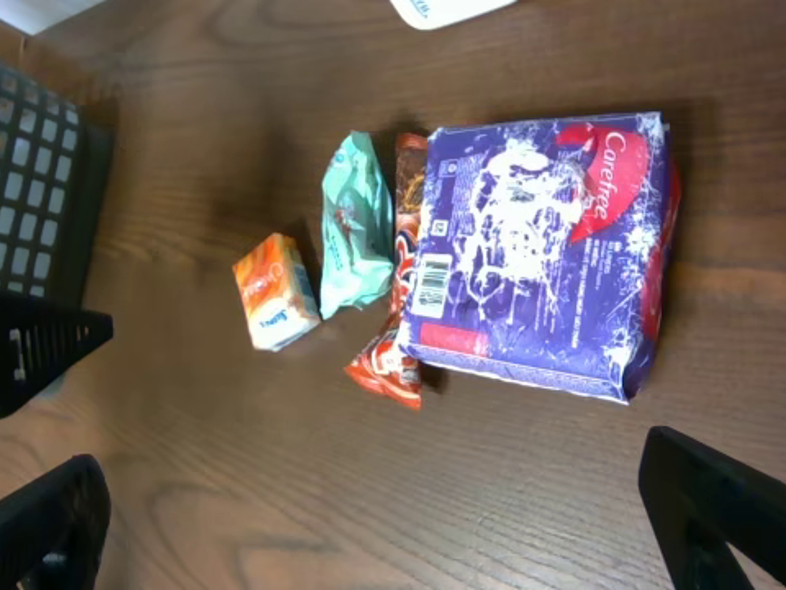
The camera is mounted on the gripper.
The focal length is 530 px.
If pixel rows were numbered from the bottom of the photo upward, which of the orange Kleenex pack seen at (284, 318) or the green packet seen at (356, 204) would sit on a lower-numbered row?

the orange Kleenex pack

To crop the orange Kleenex pack seen at (284, 318) out of the photo while keeping the green packet seen at (356, 204), which edge should you trim from: bottom or top?

bottom

From the camera's point of view, which way should the gripper move to reach the orange Kleenex pack seen at (284, 318), left or right?

left

